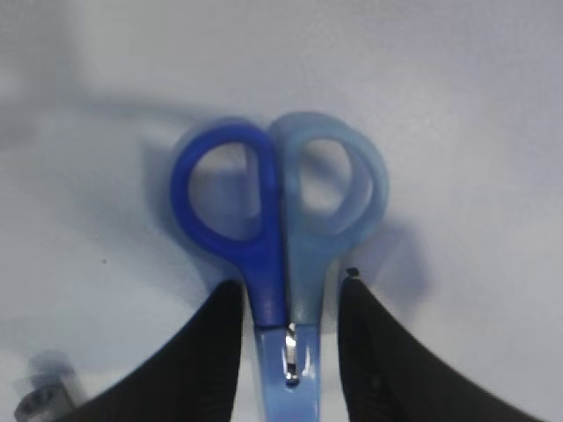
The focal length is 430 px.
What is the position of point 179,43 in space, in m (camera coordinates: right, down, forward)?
(-0.023, -0.034, 0.096)

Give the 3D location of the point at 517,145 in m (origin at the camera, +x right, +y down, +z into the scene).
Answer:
(0.061, -0.013, 0.113)

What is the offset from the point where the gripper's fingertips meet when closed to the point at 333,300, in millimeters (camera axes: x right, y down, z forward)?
(12, -2, 2)

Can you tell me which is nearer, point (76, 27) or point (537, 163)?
point (76, 27)

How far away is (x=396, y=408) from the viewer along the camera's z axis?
0.07 meters

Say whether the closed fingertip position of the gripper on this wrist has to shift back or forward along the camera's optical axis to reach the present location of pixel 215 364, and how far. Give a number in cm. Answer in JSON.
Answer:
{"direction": "back", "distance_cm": 3.6}

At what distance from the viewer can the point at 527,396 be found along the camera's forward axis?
0.469 feet

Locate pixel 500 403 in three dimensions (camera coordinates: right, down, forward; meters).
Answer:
(0.033, 0.031, 0.066)

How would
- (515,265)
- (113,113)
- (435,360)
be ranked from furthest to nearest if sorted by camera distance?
1. (515,265)
2. (113,113)
3. (435,360)

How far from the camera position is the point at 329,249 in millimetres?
114

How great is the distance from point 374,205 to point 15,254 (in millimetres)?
91

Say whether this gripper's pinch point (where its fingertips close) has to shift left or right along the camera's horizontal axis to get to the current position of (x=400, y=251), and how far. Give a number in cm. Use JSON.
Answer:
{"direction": "right", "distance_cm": 3.0}

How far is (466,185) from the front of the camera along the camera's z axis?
11.5cm

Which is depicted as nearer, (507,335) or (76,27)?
(76,27)

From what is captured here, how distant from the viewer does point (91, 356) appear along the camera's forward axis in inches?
4.74

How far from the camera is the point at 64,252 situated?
0.11m

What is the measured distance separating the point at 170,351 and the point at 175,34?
0.07 meters

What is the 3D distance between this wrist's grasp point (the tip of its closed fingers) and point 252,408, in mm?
37

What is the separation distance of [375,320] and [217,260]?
44 mm

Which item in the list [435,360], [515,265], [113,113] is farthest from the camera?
[515,265]

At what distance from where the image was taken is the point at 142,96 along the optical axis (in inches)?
3.90

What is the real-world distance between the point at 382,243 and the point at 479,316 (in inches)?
1.60

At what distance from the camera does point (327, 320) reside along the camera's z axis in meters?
0.12

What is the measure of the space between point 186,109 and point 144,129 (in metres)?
0.01

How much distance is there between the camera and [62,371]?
12.1 cm

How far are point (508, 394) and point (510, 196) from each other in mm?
70
